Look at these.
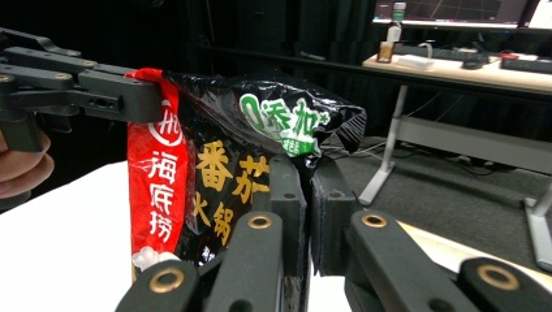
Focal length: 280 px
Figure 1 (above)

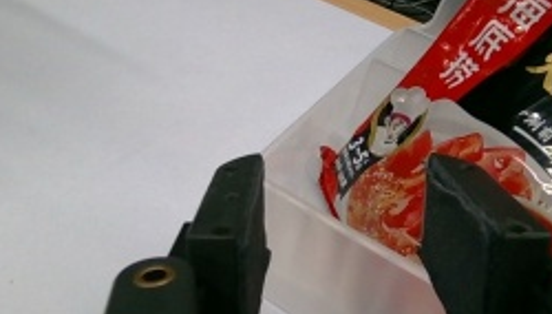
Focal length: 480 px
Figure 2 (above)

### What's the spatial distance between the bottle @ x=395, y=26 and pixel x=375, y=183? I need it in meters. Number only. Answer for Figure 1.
0.891

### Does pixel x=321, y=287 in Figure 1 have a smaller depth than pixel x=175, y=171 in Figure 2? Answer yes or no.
No.

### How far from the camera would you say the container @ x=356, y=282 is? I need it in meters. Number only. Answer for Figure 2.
0.170

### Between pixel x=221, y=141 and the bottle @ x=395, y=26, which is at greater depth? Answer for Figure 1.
bottle @ x=395, y=26

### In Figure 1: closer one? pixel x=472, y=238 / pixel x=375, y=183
pixel x=472, y=238

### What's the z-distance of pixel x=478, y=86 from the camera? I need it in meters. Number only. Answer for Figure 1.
0.897

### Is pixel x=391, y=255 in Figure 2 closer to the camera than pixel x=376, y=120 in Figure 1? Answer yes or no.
Yes.

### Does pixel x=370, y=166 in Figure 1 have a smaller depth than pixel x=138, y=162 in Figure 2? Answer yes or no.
No.

